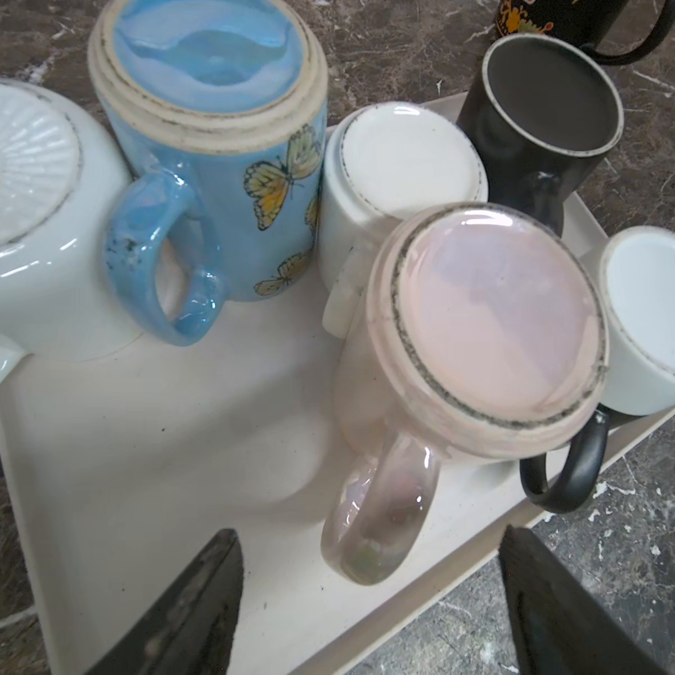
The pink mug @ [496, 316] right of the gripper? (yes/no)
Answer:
yes
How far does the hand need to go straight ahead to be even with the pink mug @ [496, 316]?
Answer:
0.047 m from the fingertips.
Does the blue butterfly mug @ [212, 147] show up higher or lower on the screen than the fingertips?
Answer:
In the 2D image, the blue butterfly mug @ [212, 147] appears higher than the fingertips.
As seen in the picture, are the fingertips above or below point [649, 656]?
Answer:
The fingertips appear above point [649, 656] in the picture.
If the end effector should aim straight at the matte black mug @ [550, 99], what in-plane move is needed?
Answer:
Shift it 0.093 m to the right and 0.103 m up.
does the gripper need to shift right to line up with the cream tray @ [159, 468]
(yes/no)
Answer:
no
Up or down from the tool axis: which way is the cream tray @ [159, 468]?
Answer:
For pointing at the cream tray @ [159, 468], the required vertical shift in the tool frame is down.
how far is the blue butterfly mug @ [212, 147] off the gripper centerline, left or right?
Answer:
Roughly 0.052 m to the left for the blue butterfly mug @ [212, 147].
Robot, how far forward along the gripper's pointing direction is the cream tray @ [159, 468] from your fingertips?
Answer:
Around 0.081 m forward.
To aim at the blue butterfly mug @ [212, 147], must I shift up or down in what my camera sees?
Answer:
The gripper should go up.
